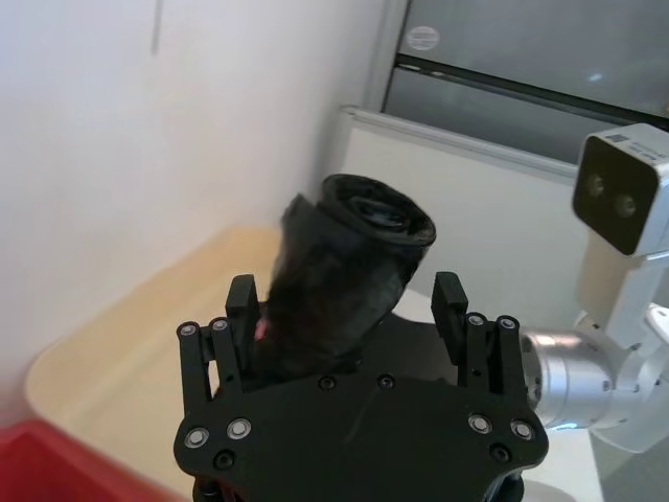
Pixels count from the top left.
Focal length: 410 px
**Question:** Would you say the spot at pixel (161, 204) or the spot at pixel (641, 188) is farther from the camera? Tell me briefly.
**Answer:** The spot at pixel (161, 204) is deeper.

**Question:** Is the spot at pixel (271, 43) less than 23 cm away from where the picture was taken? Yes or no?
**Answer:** no

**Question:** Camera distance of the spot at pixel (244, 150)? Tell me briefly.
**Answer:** I'd say 55.3 cm.

